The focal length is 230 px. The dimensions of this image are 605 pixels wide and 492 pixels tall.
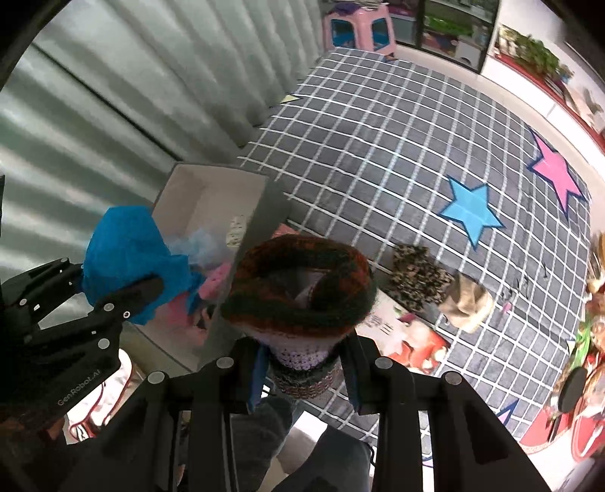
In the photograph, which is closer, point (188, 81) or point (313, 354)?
point (313, 354)

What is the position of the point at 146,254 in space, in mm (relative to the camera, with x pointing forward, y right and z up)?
(128, -104, 2)

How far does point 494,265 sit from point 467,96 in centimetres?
38.9

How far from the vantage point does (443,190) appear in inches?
12.94

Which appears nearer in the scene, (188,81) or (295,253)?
(295,253)

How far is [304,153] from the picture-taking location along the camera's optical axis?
0.394 m

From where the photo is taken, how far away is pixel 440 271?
11.00 inches

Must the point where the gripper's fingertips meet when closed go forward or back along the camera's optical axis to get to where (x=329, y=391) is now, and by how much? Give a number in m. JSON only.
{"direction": "forward", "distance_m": 0.171}

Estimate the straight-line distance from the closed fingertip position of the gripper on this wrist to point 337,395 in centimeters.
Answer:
24.0

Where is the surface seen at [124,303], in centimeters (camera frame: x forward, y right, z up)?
(10.8, -10.9, -2.7)

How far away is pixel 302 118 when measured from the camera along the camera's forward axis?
410 mm

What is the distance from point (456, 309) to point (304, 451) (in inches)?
36.99

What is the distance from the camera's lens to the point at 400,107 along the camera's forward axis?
0.372 meters

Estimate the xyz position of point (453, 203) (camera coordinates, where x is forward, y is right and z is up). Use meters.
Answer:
(0.321, 0.245, 0.091)

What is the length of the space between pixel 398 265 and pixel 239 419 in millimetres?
447

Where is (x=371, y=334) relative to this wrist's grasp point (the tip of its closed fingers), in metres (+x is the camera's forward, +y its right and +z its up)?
(0.126, 0.077, -0.053)

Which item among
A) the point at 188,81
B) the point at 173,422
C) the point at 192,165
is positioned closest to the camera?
the point at 173,422

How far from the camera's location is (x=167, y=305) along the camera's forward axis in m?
0.372

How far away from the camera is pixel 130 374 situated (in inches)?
20.77

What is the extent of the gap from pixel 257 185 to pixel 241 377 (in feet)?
1.008

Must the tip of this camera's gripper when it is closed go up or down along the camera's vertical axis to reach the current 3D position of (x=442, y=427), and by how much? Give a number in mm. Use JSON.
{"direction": "down", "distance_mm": 18}

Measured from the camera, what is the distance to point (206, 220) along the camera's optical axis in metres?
0.407

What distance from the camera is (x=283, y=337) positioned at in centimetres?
7.8

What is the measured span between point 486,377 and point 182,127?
1.157 meters

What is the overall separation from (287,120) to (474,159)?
0.379m

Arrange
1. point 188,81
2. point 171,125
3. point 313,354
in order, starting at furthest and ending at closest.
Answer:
point 171,125 > point 188,81 > point 313,354

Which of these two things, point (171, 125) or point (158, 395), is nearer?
point (158, 395)
